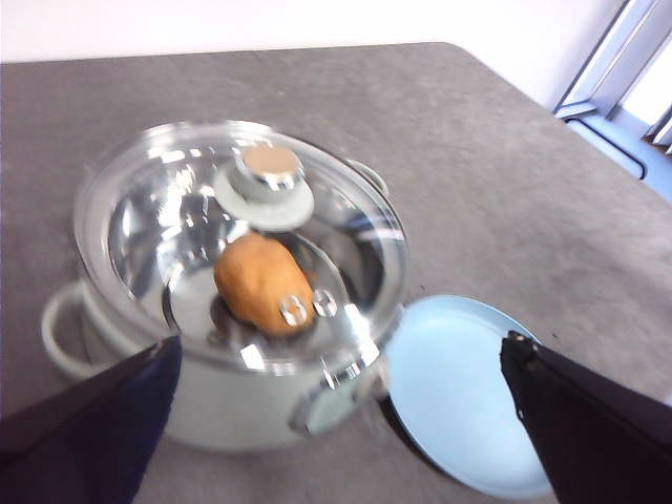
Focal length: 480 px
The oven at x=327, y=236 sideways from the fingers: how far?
I can't find the oven in this picture.
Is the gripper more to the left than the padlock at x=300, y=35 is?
I can't answer that: there isn't a padlock in the photo.
